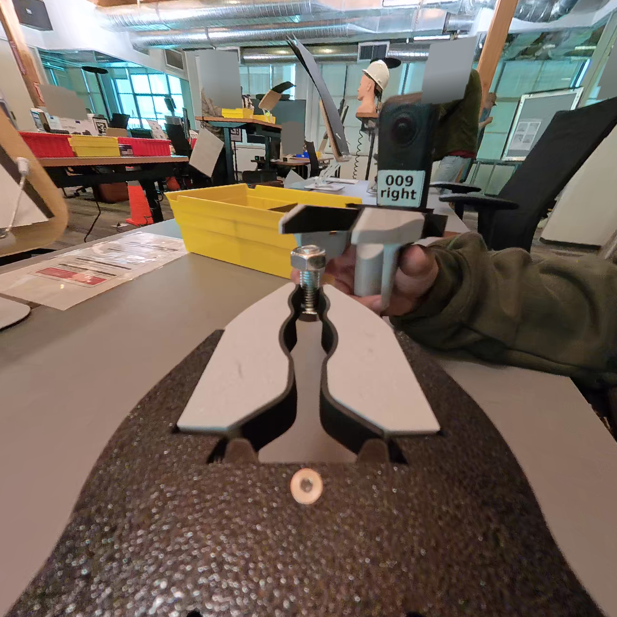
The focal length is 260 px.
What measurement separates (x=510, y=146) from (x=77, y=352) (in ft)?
7.044

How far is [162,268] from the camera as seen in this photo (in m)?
0.424

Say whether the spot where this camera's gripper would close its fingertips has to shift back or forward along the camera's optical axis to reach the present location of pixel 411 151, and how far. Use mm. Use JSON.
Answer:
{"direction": "forward", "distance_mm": 68}

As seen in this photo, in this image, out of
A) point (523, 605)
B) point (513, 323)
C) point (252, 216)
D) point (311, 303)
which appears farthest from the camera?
point (252, 216)

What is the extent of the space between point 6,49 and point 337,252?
27.251 feet

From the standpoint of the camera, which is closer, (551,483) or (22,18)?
(551,483)

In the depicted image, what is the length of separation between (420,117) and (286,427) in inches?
9.23

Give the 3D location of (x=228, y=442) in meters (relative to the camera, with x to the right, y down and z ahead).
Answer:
(-0.019, 0.032, 0.061)

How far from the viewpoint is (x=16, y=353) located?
24.6 centimetres

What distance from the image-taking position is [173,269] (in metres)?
0.423

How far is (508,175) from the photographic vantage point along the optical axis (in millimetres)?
4569

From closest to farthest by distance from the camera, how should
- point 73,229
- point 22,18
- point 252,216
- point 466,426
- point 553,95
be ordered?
1. point 466,426
2. point 252,216
3. point 553,95
4. point 73,229
5. point 22,18

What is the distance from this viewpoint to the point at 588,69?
10.305ft

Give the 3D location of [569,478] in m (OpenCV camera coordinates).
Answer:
(0.173, 0.113, 0.172)

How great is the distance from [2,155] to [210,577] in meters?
0.389

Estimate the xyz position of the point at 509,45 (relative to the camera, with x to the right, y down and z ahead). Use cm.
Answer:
(342.6, -448.5, 441.9)

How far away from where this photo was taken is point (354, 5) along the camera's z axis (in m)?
4.121

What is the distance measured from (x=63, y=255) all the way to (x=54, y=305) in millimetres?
189

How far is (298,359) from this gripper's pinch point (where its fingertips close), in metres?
0.130

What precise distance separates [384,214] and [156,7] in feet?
25.229

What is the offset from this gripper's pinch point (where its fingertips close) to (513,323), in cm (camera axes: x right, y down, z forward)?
(20.2, 2.5, 11.2)

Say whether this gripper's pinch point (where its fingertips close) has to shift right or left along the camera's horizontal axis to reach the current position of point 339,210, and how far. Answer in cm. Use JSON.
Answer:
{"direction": "right", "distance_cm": 2.1}

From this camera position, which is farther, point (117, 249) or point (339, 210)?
point (117, 249)

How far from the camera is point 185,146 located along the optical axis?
3410 millimetres

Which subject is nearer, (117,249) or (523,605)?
(523,605)

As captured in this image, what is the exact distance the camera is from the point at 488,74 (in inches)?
111.46

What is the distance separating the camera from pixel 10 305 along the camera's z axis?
1.001 ft
